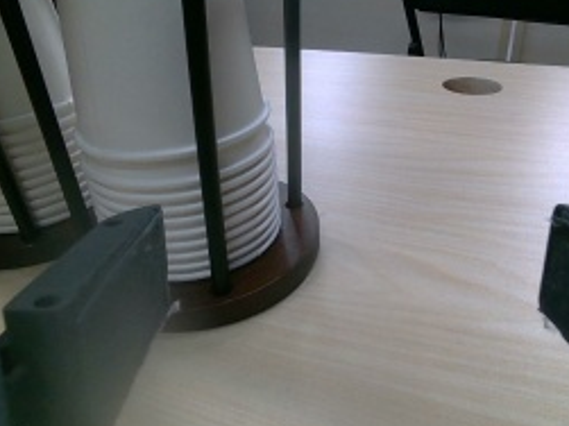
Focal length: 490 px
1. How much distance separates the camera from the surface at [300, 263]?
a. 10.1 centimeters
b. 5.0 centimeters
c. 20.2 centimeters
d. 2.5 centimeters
c
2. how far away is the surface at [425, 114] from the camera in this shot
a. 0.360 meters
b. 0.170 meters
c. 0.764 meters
a
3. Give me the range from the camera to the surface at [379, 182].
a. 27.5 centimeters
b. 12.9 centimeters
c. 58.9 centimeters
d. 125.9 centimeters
a
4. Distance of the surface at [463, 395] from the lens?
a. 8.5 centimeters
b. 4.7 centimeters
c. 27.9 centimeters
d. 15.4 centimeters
d
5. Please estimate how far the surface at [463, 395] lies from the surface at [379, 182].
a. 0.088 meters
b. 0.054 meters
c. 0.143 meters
c
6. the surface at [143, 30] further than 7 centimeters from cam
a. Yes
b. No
a
